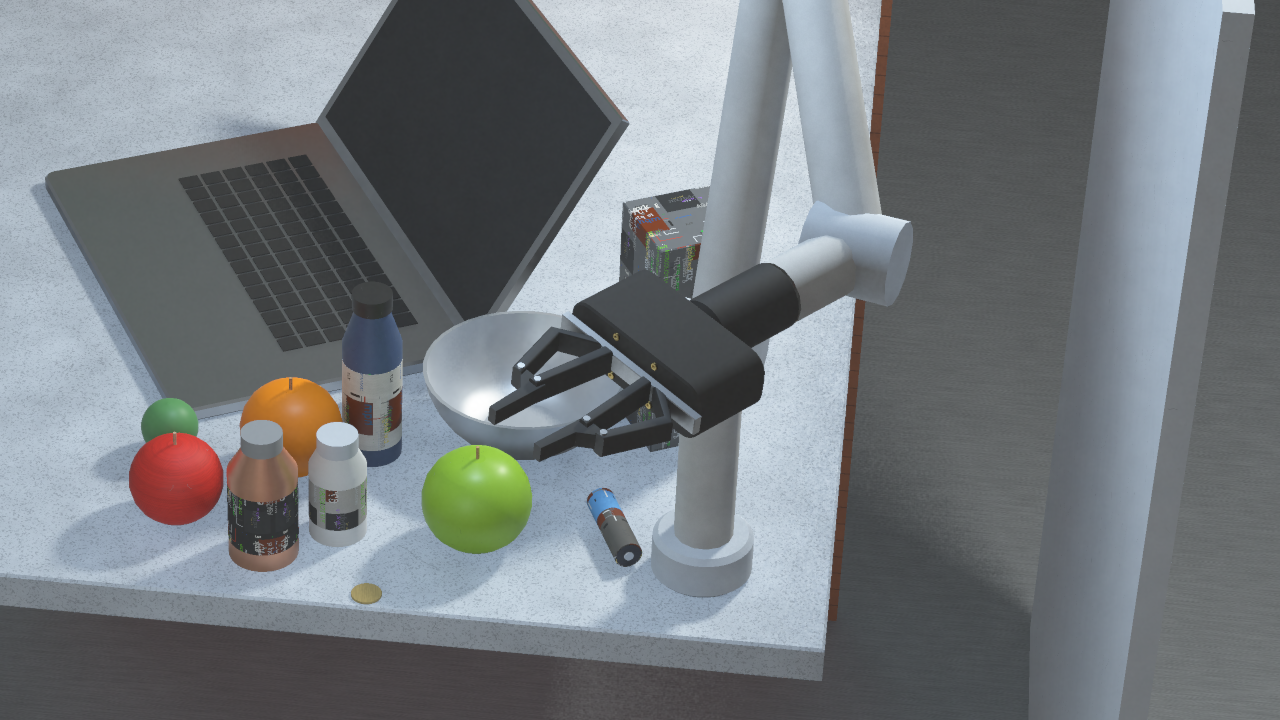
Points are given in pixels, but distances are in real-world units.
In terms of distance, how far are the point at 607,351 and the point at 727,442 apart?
1.189 feet

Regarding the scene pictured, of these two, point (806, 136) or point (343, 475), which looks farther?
point (343, 475)

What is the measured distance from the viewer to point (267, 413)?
2.821m

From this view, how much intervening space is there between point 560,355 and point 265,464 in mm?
315

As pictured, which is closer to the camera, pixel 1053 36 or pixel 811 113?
pixel 811 113

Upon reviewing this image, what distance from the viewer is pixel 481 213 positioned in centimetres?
302.6

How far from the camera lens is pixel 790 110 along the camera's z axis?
331.9 centimetres

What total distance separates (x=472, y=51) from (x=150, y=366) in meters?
0.380

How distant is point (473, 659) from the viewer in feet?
12.856

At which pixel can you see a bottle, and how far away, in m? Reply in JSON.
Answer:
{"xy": [373, 374], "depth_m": 2.827}

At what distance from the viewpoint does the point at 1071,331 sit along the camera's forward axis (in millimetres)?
3722

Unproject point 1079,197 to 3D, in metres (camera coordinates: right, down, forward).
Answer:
(0.535, -0.198, 4.684)

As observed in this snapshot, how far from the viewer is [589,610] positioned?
9.014 feet

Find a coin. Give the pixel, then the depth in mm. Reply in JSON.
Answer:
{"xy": [366, 593], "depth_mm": 2750}

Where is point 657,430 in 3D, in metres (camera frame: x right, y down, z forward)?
(0.011, 0.042, 2.312)

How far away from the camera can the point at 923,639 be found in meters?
3.975

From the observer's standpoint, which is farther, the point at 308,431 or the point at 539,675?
the point at 539,675

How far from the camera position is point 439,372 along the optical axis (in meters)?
2.913

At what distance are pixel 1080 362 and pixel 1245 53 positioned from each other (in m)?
1.147
